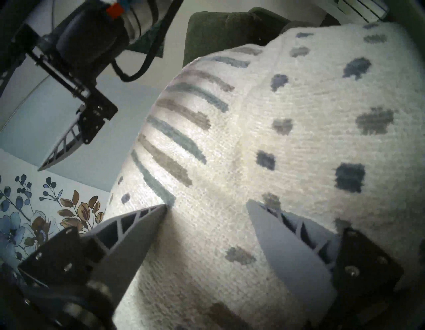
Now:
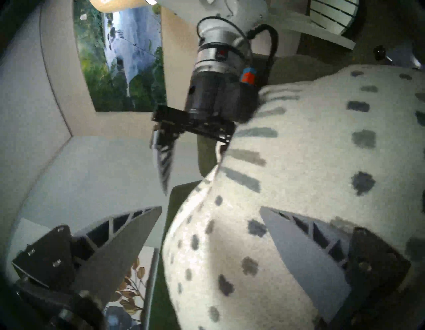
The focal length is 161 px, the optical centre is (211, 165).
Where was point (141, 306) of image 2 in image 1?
hidden
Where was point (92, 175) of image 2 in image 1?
[69, 109]
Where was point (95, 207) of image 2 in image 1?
hidden
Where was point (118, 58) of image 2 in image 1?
out of view
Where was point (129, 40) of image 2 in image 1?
out of view
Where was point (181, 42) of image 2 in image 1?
out of view
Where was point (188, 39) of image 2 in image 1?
out of view
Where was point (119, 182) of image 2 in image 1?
hidden
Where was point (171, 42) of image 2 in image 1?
out of view
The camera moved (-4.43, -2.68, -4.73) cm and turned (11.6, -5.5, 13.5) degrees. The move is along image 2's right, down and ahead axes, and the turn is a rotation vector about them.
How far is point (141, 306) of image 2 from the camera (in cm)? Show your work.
Same point in image 1: hidden, so can't triangulate
Depth by eye ≈ 74.0 cm
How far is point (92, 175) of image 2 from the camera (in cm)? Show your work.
Same point in image 1: (69, 109)
Lens distortion: too large to triangulate
Depth by eye ≈ 138.4 cm
